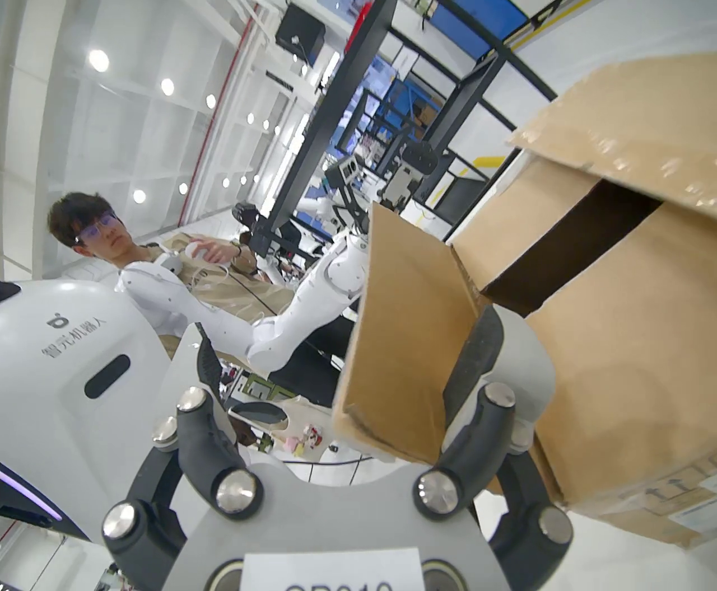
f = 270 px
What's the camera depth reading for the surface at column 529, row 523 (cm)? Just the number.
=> 6
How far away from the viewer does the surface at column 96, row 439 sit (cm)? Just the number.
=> 28
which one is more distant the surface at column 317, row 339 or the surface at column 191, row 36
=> surface at column 191, row 36
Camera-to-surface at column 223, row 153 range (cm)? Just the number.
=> 518
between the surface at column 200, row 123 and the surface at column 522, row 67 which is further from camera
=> surface at column 200, row 123
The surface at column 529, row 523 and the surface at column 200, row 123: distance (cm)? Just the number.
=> 646
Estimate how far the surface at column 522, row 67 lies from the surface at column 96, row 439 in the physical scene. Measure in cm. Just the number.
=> 113
